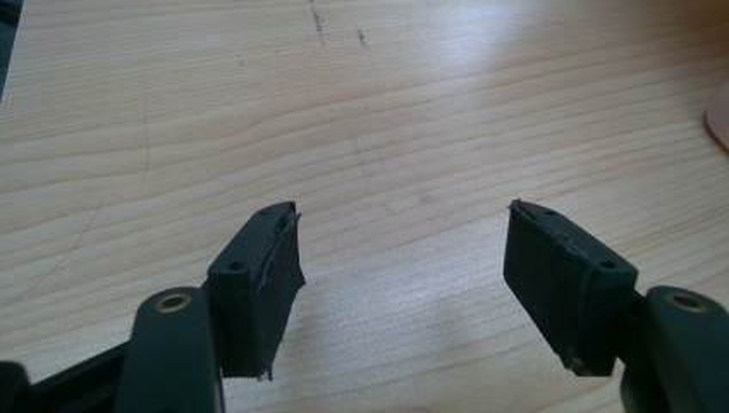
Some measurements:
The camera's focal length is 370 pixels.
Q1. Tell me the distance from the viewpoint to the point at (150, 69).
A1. approx. 18.0 cm

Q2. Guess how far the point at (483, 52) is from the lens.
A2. approx. 19.6 cm

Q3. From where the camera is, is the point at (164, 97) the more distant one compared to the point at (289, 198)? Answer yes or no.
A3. yes

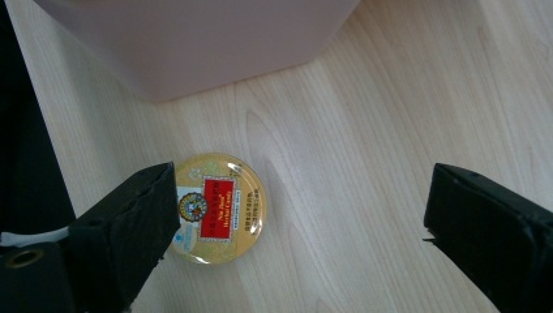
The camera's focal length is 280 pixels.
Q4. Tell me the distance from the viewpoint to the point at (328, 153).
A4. approx. 22.0 cm

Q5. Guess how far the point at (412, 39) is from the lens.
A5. approx. 24.4 cm

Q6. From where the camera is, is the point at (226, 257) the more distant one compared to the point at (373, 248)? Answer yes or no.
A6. no

